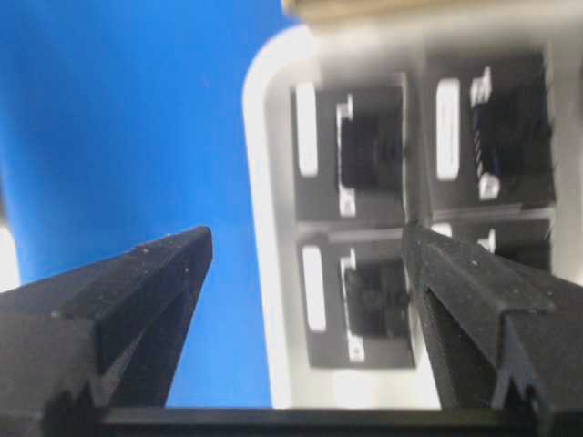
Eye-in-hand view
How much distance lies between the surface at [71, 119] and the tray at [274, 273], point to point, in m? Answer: Roughly 0.155 m in a straight line.
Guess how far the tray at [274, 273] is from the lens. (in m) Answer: Approximately 0.291 m.
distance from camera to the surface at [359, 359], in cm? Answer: About 26.2 cm.
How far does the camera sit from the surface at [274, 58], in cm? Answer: It's roughly 26.3 cm from the lens.
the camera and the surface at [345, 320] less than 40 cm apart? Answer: yes
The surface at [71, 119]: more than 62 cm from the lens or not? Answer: no
